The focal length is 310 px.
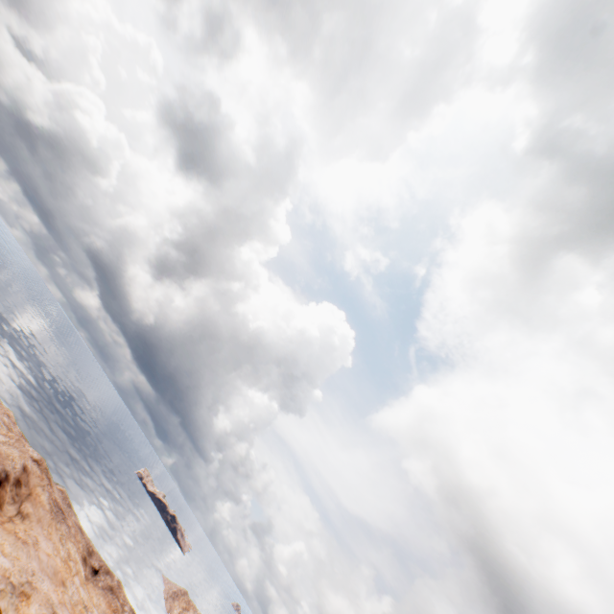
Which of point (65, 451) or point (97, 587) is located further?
point (65, 451)

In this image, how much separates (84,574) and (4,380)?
2237 inches

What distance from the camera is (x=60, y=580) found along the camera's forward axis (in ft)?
82.6

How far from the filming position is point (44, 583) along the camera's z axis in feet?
75.0

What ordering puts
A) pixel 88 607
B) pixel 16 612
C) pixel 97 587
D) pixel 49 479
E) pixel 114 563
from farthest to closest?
1. pixel 114 563
2. pixel 97 587
3. pixel 49 479
4. pixel 88 607
5. pixel 16 612

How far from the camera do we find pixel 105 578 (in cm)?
3759

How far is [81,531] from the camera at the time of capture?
3641 centimetres

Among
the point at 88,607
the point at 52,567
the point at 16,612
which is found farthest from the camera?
the point at 88,607

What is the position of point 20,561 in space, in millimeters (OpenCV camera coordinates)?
(-20041, 17825, 21484)

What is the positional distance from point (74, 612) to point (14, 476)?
12170 mm

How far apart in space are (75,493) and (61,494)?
4763 cm

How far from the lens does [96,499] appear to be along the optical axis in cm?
7969

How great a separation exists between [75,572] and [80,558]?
3893mm

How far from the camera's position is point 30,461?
26938 mm

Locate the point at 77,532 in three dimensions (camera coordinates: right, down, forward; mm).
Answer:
(-25400, 24976, 33938)

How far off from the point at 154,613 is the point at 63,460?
42.2 meters

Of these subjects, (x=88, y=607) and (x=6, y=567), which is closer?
(x=6, y=567)

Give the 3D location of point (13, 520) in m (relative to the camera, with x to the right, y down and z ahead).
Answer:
(-22.45, 16.35, 23.52)

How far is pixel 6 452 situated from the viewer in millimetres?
23625

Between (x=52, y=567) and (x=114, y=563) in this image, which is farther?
(x=114, y=563)

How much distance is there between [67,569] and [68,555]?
1654mm

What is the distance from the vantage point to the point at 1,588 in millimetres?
18656

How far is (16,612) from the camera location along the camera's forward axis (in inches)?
752
